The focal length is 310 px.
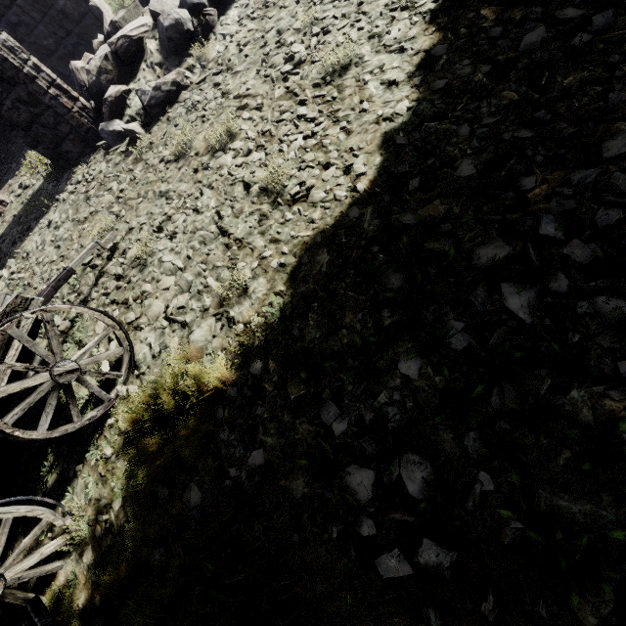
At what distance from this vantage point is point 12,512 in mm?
2600

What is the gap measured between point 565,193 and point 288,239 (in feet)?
7.10

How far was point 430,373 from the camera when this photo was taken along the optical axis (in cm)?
210

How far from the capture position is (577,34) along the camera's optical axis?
8.14ft

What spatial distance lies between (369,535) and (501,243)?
2.11 m

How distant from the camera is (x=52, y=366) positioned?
276 centimetres

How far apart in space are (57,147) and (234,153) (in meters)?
4.25

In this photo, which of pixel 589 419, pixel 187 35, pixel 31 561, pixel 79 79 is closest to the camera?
pixel 589 419

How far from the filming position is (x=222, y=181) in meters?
3.83

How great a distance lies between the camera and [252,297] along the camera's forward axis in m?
2.99

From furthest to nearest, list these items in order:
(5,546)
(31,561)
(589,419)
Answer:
(5,546)
(31,561)
(589,419)

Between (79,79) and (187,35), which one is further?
(79,79)

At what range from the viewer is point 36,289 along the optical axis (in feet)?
15.8

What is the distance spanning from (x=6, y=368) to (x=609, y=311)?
4.22 meters

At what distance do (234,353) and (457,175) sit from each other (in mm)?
2399

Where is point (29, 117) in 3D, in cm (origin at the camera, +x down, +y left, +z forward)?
(-327, 475, 525)

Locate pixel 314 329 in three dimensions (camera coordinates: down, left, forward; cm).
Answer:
(13, -1, 259)

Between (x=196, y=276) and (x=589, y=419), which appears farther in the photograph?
(x=196, y=276)

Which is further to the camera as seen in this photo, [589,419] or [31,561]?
[31,561]

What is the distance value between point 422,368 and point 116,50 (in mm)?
7000

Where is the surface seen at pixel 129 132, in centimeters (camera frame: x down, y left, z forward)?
(-287, 291, 497)

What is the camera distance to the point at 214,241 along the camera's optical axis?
3500 mm

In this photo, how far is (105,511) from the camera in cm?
286
